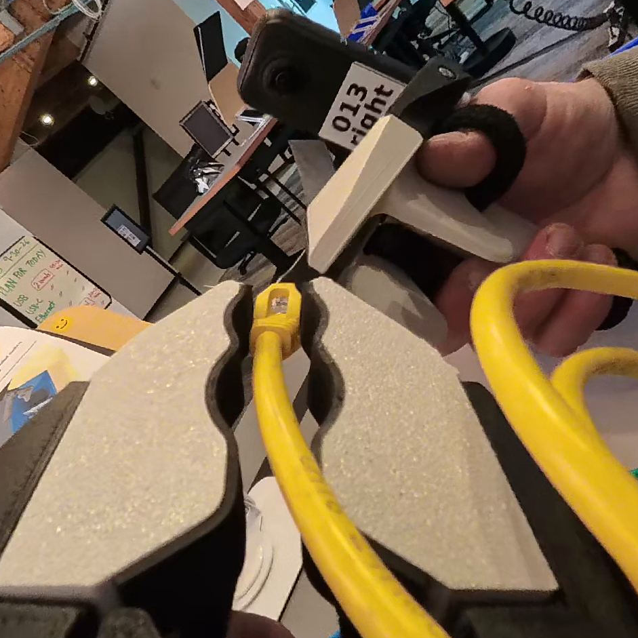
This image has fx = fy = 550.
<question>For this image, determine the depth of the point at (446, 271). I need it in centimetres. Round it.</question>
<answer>21</answer>
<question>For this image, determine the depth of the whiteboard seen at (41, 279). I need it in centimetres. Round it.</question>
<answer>157</answer>
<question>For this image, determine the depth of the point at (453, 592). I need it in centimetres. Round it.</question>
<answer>6</answer>
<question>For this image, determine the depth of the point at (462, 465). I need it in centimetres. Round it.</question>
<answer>8</answer>
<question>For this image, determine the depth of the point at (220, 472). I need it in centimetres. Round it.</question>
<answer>8</answer>
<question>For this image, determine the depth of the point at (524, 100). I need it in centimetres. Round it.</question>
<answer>21</answer>
